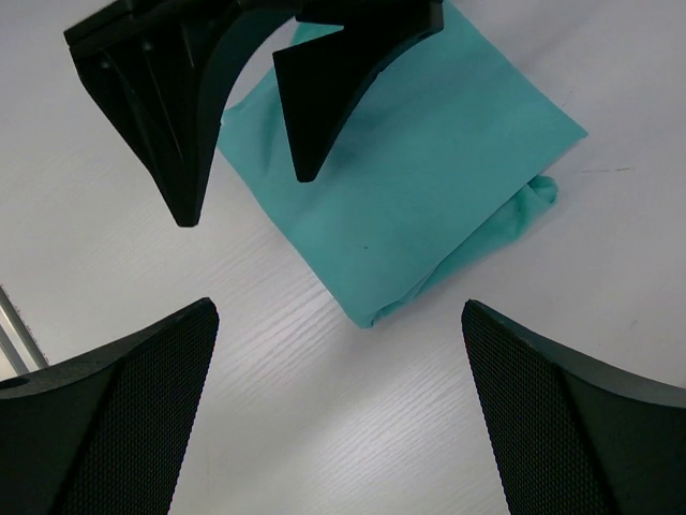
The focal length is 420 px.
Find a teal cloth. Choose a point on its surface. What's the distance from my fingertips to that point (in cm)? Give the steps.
Where the fingertips would meet: at (336, 307), depth ≈ 14.9 cm
Teal cloth: at (427, 182), depth ≈ 27.8 cm
Ahead = object depth − fingertip depth = 27.8 − 14.9 = 12.9 cm
Right of the fingertips ≈ 5.7 cm
Down from the fingertips ≈ -6.7 cm
Distance = √(ahead² + right² + down²) = √(12.9² + 5.7² + (-6.7)²) = 15.6 cm
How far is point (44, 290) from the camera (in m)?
0.348
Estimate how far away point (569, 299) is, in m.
0.294
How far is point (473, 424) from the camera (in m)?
0.298
